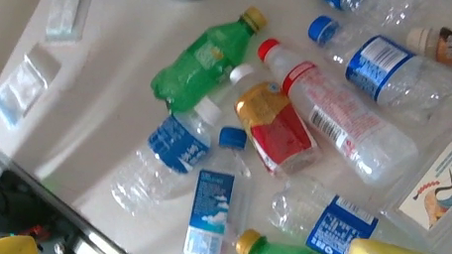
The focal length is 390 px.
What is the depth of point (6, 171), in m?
0.647
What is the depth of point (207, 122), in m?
0.455
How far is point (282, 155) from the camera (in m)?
0.381
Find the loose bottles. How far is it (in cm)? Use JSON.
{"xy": [273, 122], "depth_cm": 39.5}
